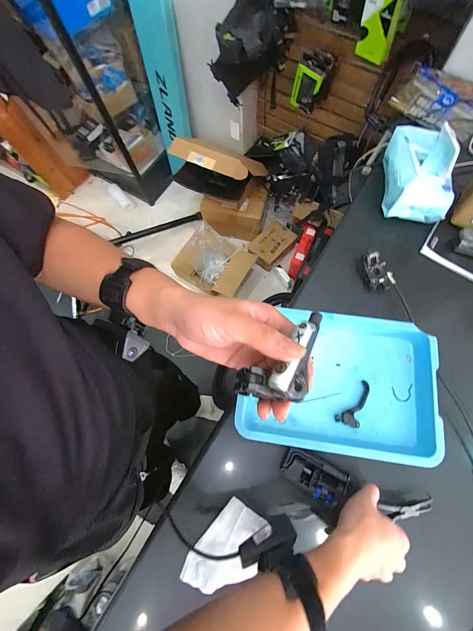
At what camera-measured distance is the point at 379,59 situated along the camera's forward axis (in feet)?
2.832

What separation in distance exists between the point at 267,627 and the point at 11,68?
5.841 feet

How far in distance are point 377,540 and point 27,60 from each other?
176.9 centimetres

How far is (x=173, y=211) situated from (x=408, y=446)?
172.5cm

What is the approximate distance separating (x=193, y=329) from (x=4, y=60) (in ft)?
5.166

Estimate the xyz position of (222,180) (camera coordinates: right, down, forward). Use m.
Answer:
(-0.064, -0.626, 1.223)

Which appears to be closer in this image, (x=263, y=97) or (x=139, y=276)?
(x=139, y=276)

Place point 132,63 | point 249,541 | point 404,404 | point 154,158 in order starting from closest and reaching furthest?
point 249,541 → point 404,404 → point 132,63 → point 154,158

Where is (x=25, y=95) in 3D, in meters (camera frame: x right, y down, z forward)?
(-0.890, -0.930, 1.154)

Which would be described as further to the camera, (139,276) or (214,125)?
(214,125)

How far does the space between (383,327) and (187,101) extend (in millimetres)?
1399

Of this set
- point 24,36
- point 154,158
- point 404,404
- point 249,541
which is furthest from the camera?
point 154,158

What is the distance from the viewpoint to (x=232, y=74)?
0.992 metres

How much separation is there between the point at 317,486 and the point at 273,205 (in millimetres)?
1403

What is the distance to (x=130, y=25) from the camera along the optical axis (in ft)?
3.571

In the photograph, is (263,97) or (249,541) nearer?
(249,541)

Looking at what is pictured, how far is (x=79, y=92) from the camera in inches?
46.33

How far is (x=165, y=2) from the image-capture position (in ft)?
3.183

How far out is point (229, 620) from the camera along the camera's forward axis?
22.4cm

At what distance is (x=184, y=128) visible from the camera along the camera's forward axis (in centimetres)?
140.7

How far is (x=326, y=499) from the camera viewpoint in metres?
0.383

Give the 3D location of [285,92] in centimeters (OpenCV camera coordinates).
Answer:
(22.3, -100.2, 118.5)

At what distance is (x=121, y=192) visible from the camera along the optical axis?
5.556 feet
